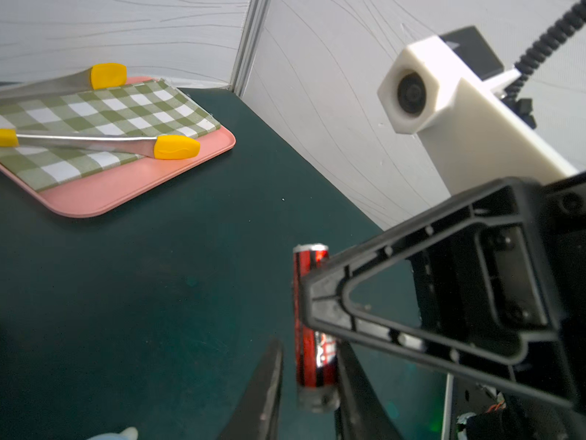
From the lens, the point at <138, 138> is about 347 mm away.
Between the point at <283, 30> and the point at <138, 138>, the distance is 434 mm.
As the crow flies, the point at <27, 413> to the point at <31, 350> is 41 mm.
